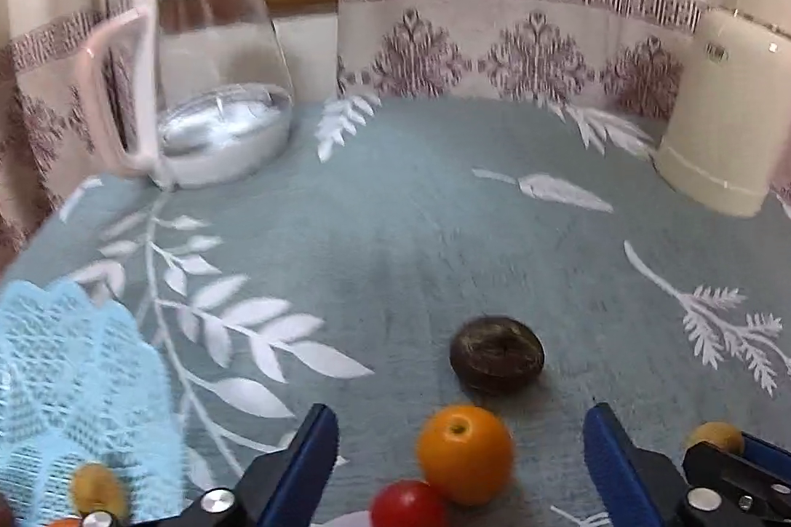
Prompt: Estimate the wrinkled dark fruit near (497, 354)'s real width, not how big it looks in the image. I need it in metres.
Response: About 0.044 metres.

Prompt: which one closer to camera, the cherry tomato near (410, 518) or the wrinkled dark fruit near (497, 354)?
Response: The cherry tomato.

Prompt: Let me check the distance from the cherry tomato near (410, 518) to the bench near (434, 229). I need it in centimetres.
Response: About 19.3 centimetres.

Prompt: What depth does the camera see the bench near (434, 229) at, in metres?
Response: About 0.290 metres.

